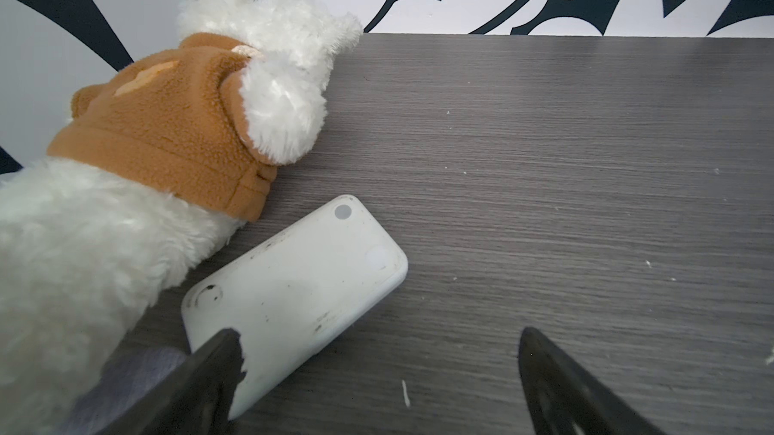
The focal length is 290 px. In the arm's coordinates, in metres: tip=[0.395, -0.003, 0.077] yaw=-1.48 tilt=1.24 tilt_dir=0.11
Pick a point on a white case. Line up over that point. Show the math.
White case: at (297, 289)
Spot straight below the gripper: (377, 390)
Gap right in the image ≈ -0.041 m
Gap up in the image ≈ 0.037 m
Image right, in the arm's axes = (cos(yaw), sin(yaw)) = (cos(-1.48), sin(-1.48)) = (0.091, -0.996)
Image up, in the arm's axes = (-sin(yaw), cos(yaw)) = (0.996, 0.091)
Move = gap right * image right + gap up * image up = -0.041 * (0.091, -0.996) + 0.037 * (0.996, 0.091) = (0.033, 0.044) m
Target = tip + move = (0.395, -0.003) + (0.033, 0.044) = (0.428, 0.041) m
Distance to move = sqrt(0.033^2 + 0.044^2) = 0.055 m
Lined up already (within 0.02 m)? 0.055 >= 0.02, so no
